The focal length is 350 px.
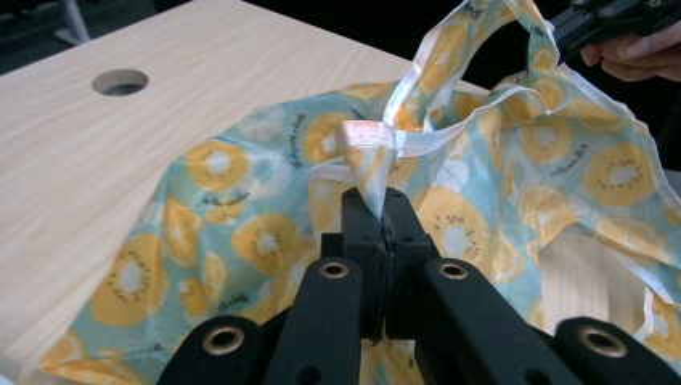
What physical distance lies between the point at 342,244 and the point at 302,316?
0.109ft

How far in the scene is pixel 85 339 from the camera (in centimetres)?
16.8

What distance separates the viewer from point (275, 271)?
21.7 cm

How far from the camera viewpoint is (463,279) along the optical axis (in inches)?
2.74

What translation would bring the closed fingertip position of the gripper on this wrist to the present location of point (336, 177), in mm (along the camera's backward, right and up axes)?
(-32, -11, 14)

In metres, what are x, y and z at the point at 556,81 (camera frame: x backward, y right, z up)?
(-0.198, 0.123, 0.064)

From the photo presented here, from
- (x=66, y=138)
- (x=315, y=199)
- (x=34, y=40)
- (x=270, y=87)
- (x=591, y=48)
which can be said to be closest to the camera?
(x=315, y=199)

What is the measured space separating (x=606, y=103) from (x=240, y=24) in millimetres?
427

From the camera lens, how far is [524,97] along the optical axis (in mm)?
198

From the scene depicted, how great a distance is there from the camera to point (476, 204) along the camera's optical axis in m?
0.169

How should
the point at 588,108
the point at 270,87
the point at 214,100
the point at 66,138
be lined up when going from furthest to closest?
the point at 270,87 > the point at 214,100 > the point at 66,138 > the point at 588,108

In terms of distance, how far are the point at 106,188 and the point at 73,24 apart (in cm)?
159.8

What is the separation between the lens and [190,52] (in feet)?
1.309

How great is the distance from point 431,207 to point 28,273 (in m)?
0.239

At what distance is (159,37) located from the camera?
1.351 feet

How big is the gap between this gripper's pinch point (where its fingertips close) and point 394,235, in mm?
28

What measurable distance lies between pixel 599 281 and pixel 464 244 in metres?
0.186

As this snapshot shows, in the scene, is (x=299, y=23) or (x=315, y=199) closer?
(x=315, y=199)

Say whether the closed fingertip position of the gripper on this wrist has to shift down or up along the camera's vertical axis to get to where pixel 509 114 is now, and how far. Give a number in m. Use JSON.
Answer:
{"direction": "up", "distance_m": 0.055}

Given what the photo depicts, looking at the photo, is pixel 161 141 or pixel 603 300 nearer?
pixel 603 300

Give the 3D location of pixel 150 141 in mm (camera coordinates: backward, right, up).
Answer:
(-295, -162, 43)

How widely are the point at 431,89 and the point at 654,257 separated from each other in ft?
0.638

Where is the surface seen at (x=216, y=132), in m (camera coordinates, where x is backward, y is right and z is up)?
(-0.315, -0.113, 0.055)

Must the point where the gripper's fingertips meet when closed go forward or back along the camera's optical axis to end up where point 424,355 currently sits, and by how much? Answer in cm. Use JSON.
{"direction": "back", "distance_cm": 3.9}

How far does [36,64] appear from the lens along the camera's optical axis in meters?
0.341

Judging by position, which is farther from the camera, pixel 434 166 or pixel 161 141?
pixel 161 141

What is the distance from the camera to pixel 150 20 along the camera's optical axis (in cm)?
43.5
